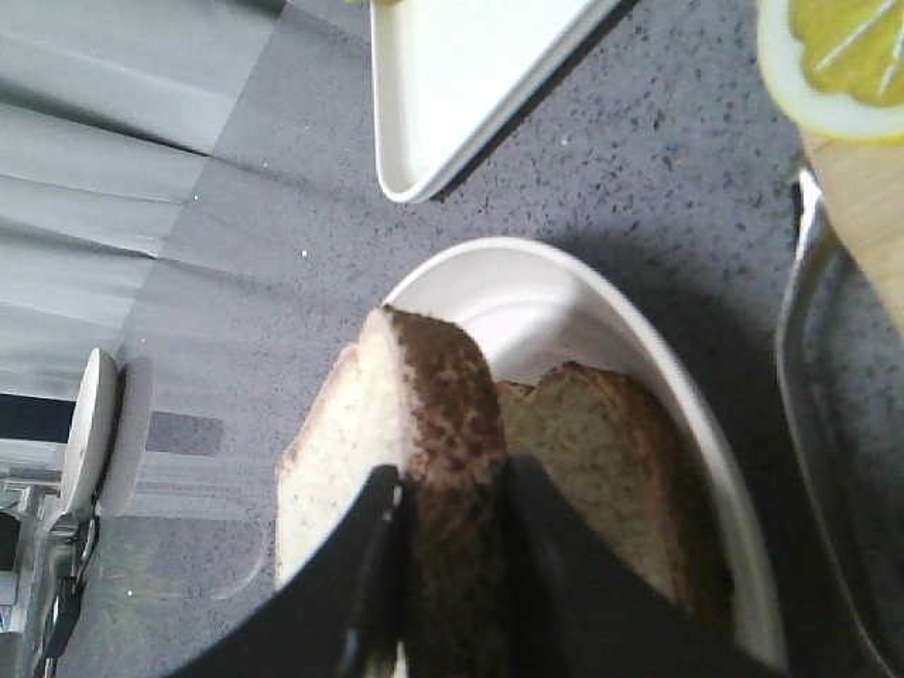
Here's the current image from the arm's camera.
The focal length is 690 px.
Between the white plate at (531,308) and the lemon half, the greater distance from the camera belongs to the white plate.
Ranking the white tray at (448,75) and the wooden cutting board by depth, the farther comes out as the white tray.
